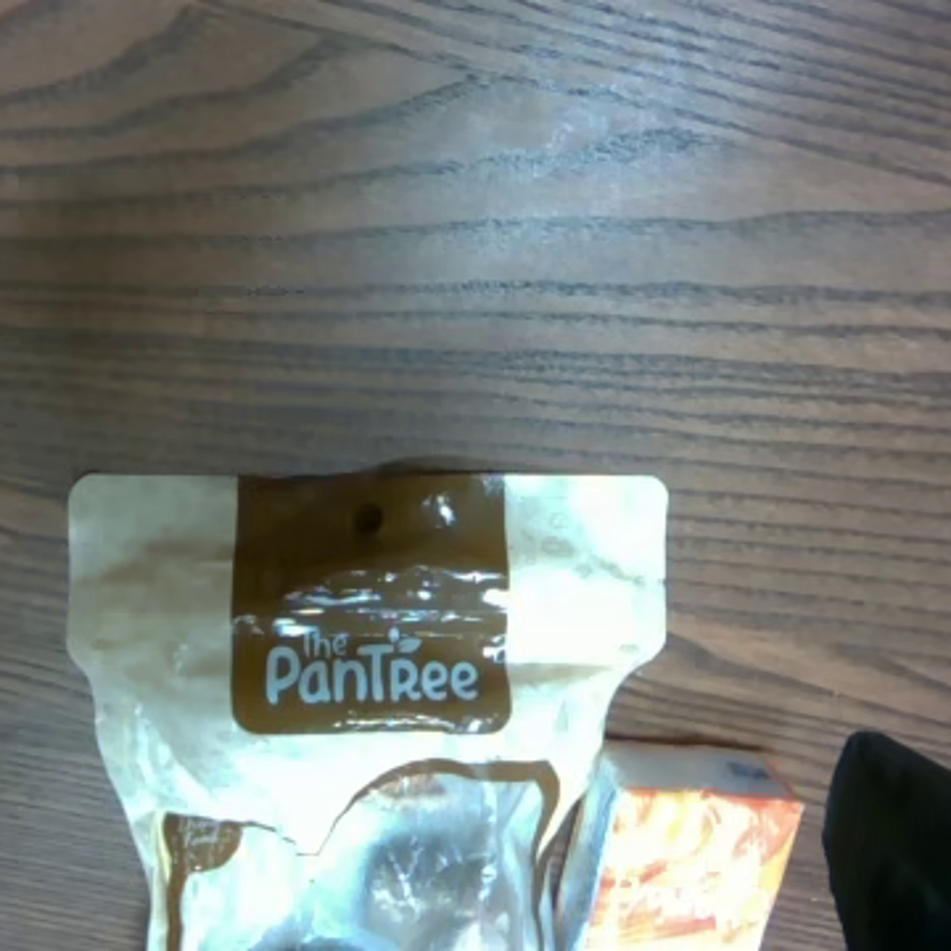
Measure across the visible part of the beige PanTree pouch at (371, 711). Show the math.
Actual size ~ 13.4 cm
Opposite edges: (99, 711), (606, 711)
Apparent size = 606 - 99 = 507 px
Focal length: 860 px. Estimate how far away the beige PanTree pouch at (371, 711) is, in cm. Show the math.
Distance from the camera = focal length * actual size / apparent size = 860 * 13.4 / 507 = 22.7 cm
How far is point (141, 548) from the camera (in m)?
0.219
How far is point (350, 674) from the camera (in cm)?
21.1
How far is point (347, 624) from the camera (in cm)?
21.2
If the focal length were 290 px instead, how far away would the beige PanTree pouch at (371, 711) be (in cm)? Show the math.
Distance from the camera = focal length * actual size / apparent size = 290 * 13.4 / 507 = 7.7 cm
